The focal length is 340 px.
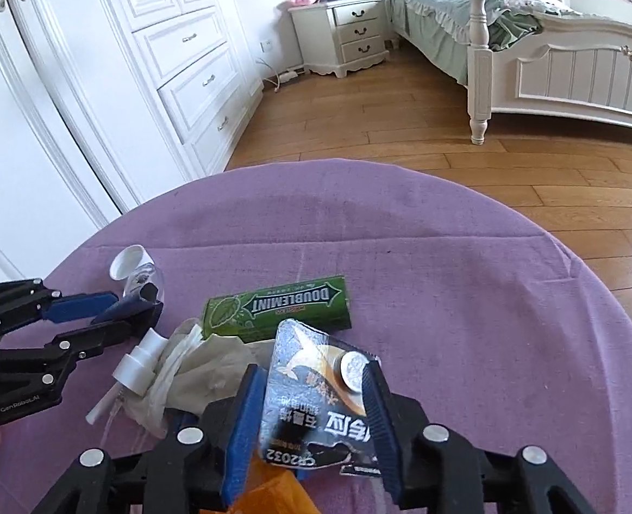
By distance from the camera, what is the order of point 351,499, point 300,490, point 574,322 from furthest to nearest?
point 574,322 → point 351,499 → point 300,490

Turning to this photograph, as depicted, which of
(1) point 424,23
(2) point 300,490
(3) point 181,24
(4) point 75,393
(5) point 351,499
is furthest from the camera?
(1) point 424,23

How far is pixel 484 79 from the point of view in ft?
3.464

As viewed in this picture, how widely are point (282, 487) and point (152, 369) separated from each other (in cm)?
10.7

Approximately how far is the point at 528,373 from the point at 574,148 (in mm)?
1635

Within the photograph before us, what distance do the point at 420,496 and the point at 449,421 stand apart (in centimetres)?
8.4

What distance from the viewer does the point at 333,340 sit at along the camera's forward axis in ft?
0.484

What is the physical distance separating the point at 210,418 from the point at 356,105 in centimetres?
192.2

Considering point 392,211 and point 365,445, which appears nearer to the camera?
point 365,445

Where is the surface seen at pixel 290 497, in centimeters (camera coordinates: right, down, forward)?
(-0.9, 8.2, 9.3)

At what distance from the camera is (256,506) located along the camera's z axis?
0.093 meters

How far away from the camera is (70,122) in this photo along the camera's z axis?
579mm

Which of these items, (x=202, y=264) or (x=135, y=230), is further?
(x=135, y=230)

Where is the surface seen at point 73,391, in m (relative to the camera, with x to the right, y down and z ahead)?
(-0.180, 0.094, 0.183)

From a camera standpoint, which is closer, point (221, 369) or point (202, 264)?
point (221, 369)

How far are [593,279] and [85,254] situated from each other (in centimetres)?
42.5

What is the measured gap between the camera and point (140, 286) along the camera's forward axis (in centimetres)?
20.2

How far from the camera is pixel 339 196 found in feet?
0.810

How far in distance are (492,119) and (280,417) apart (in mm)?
1740

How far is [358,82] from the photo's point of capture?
6.726 feet

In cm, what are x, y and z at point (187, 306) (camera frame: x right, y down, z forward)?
(-8.7, 3.2, 21.4)

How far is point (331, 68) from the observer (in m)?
2.198

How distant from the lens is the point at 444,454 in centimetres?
6.5
